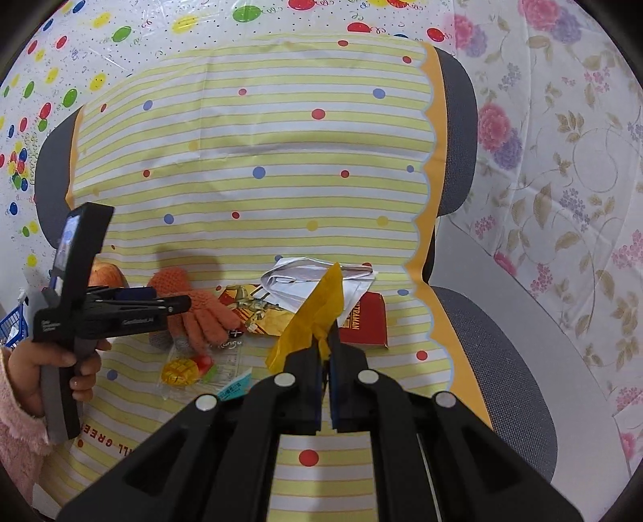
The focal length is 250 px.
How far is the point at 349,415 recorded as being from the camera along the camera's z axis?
2.63 inches

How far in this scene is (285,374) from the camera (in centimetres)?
8.0

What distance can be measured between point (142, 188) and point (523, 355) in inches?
28.72

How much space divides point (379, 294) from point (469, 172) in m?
0.203

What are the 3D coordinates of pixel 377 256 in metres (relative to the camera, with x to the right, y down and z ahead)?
(0.077, -0.020, 0.334)

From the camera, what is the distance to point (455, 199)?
11.17 inches

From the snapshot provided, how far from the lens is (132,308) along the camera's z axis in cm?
15.6

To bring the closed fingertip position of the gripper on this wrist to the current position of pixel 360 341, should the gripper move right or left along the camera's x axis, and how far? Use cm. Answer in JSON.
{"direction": "right", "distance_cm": 3.8}

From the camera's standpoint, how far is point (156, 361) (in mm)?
210

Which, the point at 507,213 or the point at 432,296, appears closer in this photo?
the point at 432,296

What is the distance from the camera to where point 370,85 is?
227 millimetres

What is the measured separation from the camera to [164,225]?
283 millimetres

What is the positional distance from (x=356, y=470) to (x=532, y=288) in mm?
450

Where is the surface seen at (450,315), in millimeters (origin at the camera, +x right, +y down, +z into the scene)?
(156, 53, 266)

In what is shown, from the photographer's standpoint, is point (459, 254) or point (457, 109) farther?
point (459, 254)

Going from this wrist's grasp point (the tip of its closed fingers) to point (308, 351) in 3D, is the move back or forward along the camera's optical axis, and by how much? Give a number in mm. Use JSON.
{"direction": "back", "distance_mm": 32}

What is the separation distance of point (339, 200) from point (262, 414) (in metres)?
0.265

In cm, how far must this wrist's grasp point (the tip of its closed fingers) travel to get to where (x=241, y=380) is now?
11.5

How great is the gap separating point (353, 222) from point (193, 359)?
242mm

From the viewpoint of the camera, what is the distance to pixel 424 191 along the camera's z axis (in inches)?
10.97

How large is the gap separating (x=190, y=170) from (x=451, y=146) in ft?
1.055

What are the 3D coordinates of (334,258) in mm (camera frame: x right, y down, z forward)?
(19, -17, 336)

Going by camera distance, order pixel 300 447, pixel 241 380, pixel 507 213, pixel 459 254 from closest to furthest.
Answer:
pixel 300 447, pixel 241 380, pixel 507 213, pixel 459 254

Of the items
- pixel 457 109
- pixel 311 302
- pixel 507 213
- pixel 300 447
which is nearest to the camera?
pixel 311 302

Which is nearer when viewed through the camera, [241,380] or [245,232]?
[241,380]

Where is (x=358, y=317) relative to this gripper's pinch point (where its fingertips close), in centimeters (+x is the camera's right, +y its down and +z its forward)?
(3.9, 1.2, 13.0)

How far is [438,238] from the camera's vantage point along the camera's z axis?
652 millimetres
